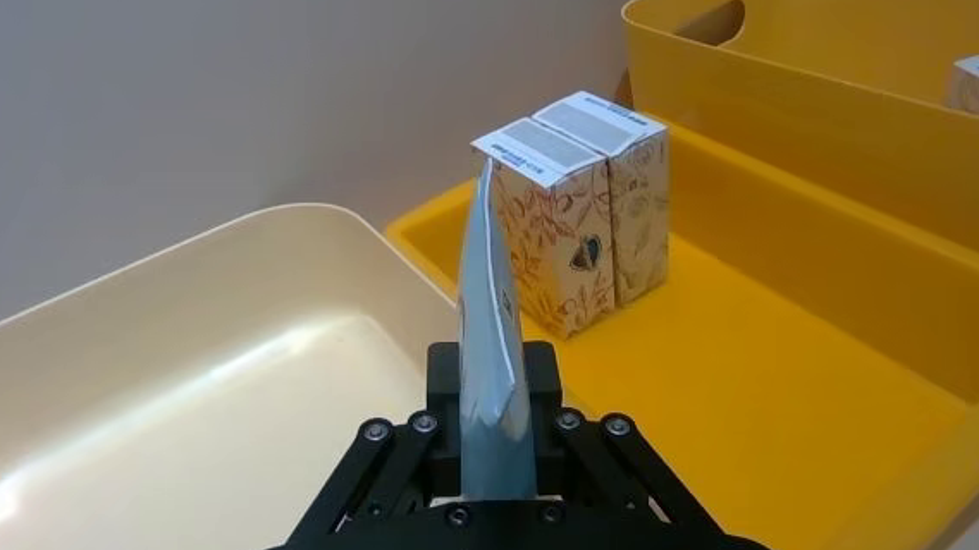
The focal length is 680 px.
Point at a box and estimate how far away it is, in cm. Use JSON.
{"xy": [551, 198], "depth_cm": 29.8}
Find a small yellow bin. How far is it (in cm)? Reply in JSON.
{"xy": [804, 52], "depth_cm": 51.8}
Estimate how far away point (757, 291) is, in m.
0.362
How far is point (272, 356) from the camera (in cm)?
37.6
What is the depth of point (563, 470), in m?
0.151
